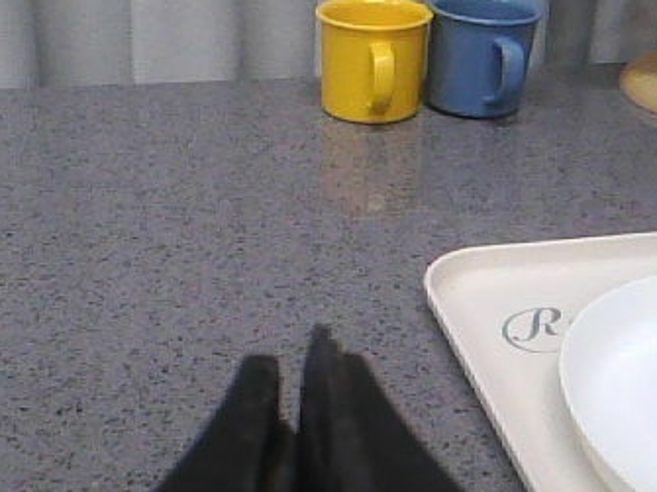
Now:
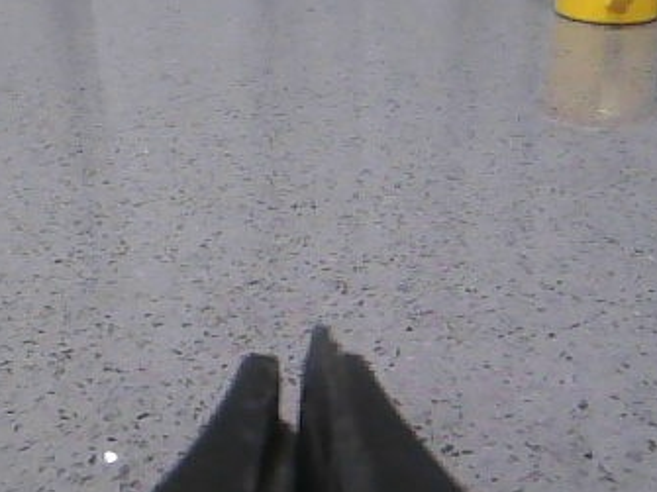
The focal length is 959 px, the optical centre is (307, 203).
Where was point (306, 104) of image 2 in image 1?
[77, 259]
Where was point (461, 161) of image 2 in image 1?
[228, 330]
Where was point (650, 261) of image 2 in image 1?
hidden
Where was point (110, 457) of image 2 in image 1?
out of view
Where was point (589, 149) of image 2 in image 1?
[347, 302]
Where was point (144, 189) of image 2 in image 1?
out of view
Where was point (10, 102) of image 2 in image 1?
out of view
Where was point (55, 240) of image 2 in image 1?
out of view
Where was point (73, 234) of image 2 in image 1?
out of view
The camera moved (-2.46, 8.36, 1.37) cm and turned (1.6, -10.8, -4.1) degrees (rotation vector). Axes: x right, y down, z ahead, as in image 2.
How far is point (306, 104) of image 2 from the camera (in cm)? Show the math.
In image 1: (77, 259)
Lens distortion: small
Corrected for the turn = (77, 259) rotated by (-1.6, 10.8, 4.1) degrees = (257, 274)
Shift in y = 274 - 104 = 170 px
Pixels from centre = 274 - 203 = 71 px
Depth = (focal length * move down - pixels from centre * move ahead) / shift = (959 * 8.36 - 71 * 1.37) / 170 = (8017.24 - 97.27) / 170 = 7919.97 / 170 = 46.6 cm
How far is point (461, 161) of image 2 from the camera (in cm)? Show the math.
In image 1: (228, 330)
Lens distortion: small
Corrected for the turn = (228, 330) rotated by (-1.6, 10.8, 4.1) degrees = (399, 358)
Shift in y = 358 - 161 = 197 px
Pixels from centre = 358 - 203 = 155 px
Depth = (focal length * move down - pixels from centre * move ahead) / shift = (959 * 8.36 - 155 * 1.37) / 197 = (8017.24 - 212.35) / 197 = 7804.89 / 197 = 39.6 cm
